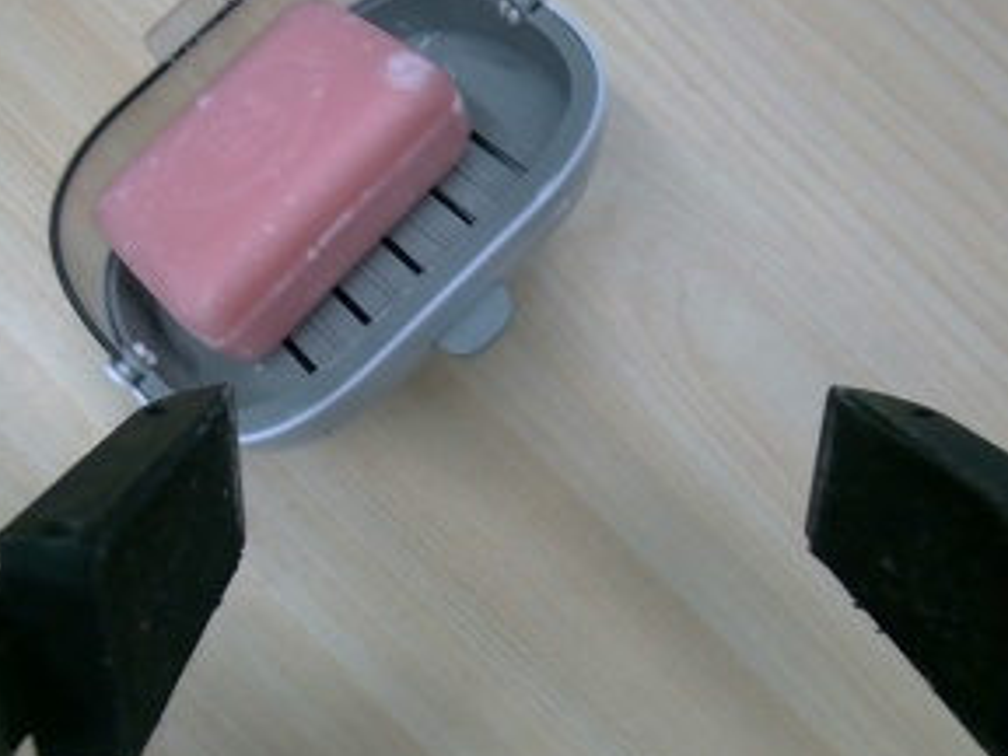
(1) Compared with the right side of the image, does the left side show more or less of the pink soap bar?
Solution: more
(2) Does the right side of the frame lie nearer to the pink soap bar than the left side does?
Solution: no
